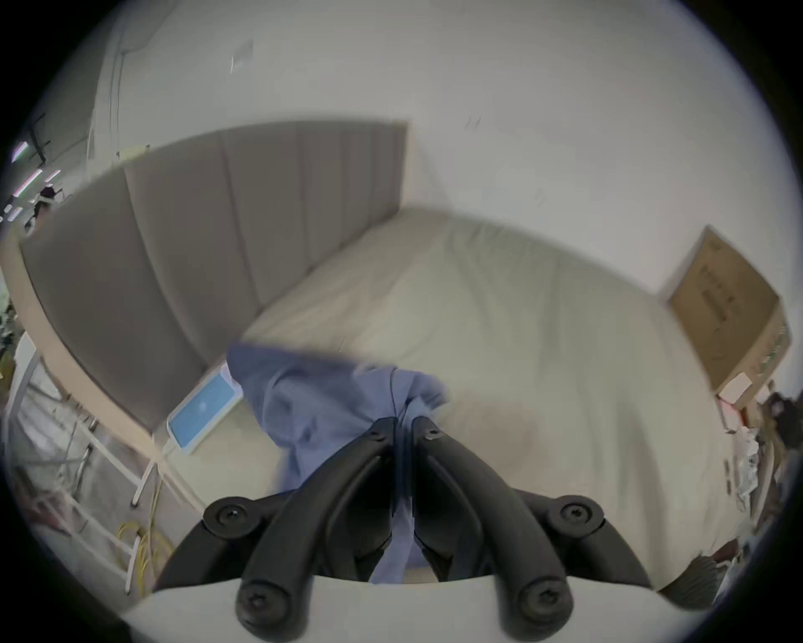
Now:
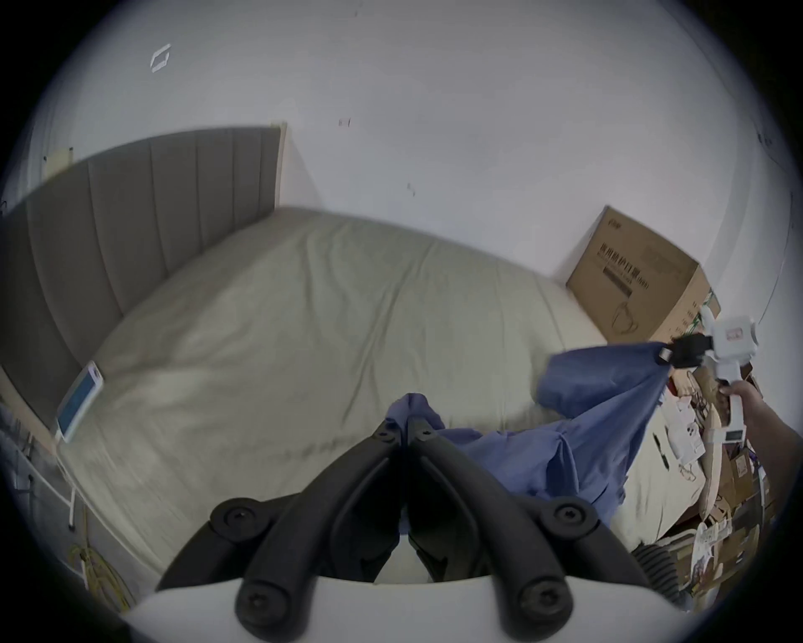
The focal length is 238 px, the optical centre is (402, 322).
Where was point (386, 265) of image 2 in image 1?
[534, 276]
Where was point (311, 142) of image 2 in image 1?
[437, 141]
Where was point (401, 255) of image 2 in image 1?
[542, 266]
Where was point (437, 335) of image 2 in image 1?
[592, 352]
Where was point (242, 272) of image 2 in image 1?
[403, 272]
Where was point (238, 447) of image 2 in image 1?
hidden
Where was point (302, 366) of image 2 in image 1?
[500, 379]
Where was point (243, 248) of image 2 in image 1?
[391, 246]
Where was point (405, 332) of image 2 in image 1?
[571, 348]
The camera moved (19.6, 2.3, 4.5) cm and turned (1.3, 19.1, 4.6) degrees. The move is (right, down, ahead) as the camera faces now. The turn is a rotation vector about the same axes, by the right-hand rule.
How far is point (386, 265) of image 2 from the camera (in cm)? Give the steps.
Match in image 1: (534, 276)
Lens distortion: too large to triangulate
Depth: about 66.1 cm
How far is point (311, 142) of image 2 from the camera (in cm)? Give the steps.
Match in image 1: (437, 141)
Lens distortion: too large to triangulate
Depth: about 76.2 cm
